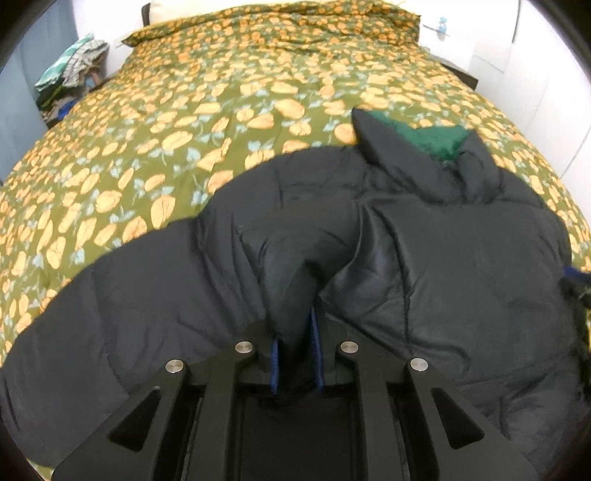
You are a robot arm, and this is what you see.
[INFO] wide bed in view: true
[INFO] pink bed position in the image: pink bed not found
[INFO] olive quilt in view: true
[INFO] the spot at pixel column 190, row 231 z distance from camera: 161 mm
